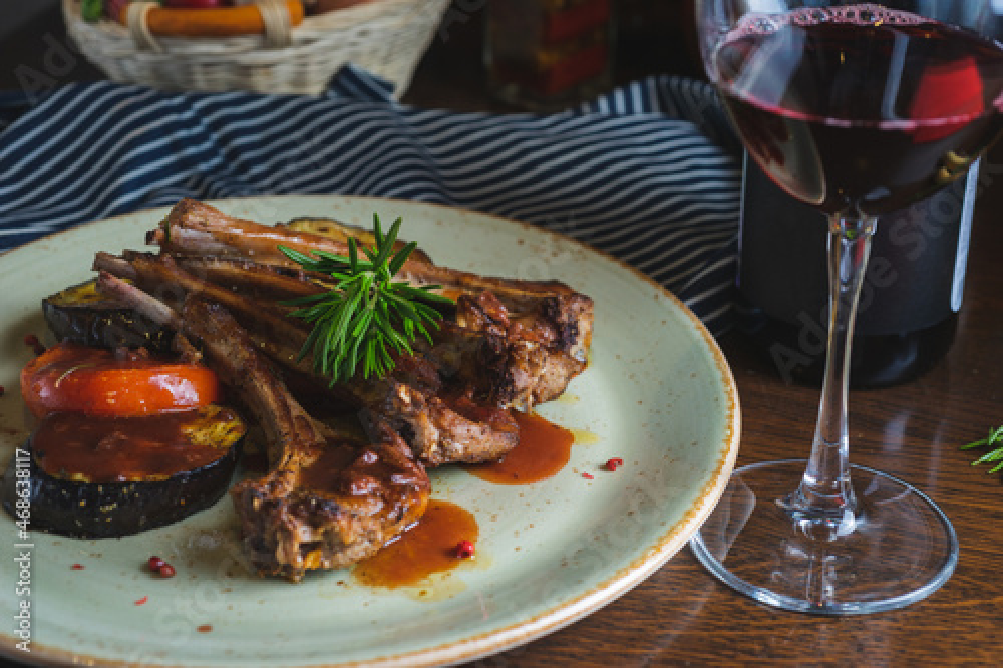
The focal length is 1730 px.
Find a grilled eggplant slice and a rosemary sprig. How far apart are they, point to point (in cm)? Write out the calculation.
Grilled eggplant slice: at (99, 319), depth: about 52.0 cm
Rosemary sprig: at (364, 307), depth: about 49.9 cm
Gap across the image: about 8.2 cm
Depth gap = 52.0 - 49.9 = 2.1 cm
Distance = sqrt(gap across the image^2 + depth gap^2) = sqrt(8.2^2 + 2.1^2) = 8.5 cm
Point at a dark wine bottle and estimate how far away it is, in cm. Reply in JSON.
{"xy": [885, 293], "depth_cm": 53.4}
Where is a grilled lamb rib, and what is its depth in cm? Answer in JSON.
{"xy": [396, 410], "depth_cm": 47.7}
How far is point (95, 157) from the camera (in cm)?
69.3
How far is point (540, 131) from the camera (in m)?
0.72
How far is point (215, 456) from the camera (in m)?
0.47
